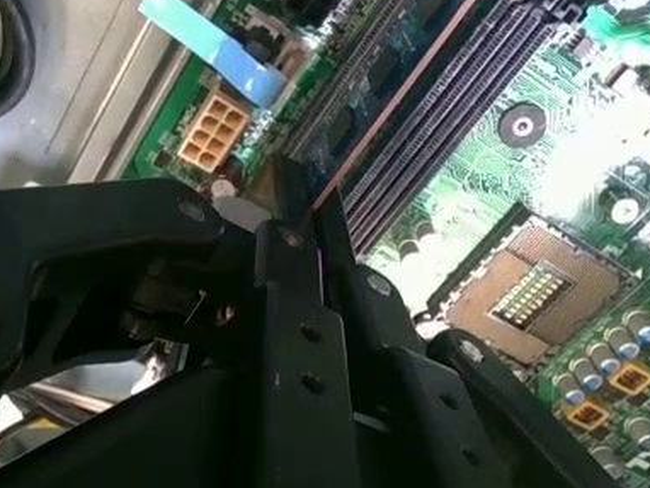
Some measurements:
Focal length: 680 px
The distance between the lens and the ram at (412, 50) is 157 mm.
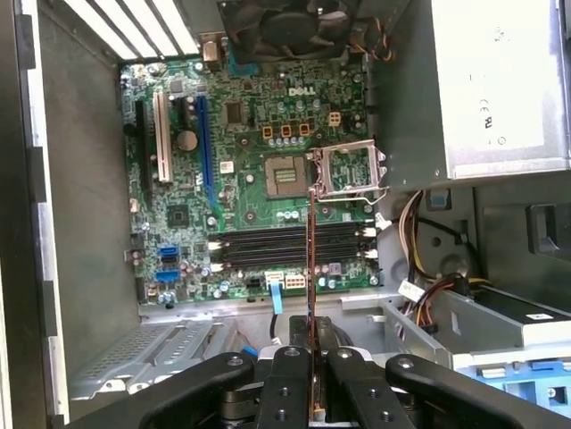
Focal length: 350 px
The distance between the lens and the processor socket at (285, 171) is 353 mm.
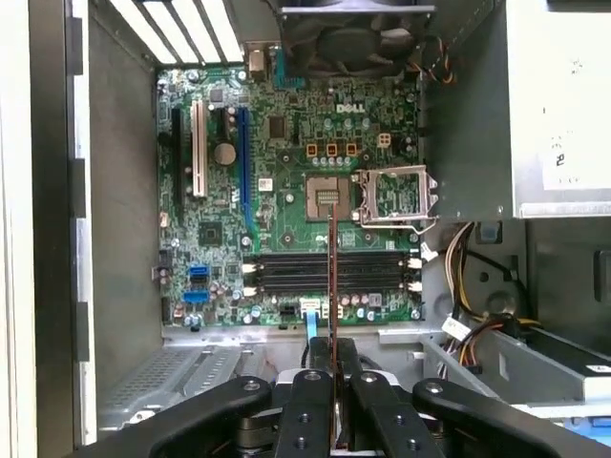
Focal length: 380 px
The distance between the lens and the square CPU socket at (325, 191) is 353 mm.
